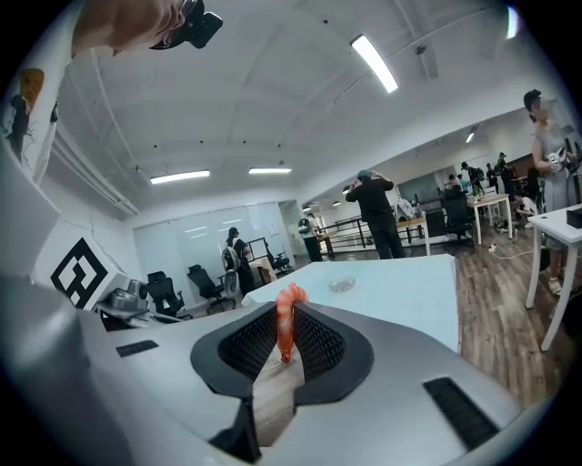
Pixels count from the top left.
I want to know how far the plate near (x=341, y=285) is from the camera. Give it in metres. about 0.731 metres
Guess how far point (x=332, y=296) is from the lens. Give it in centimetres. about 66.6 centimetres
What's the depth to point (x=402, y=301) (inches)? about 16.3 inches
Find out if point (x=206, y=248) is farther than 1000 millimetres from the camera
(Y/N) Y
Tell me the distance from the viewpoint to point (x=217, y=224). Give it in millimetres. about 3398 millimetres
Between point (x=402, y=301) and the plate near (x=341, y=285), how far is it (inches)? about 13.7 inches
